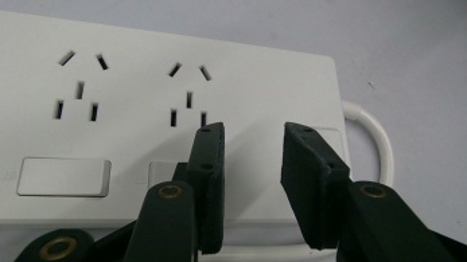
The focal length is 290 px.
**I need the width of the rocker switch.**
Approximately 0.013 metres.

**In three-dimensional space, how far apart are the strip located at (116, 110) and the rocker switch located at (63, 178)?**
Approximately 0.032 metres.

**distance from camera to the strip?**
Approximately 0.117 metres.

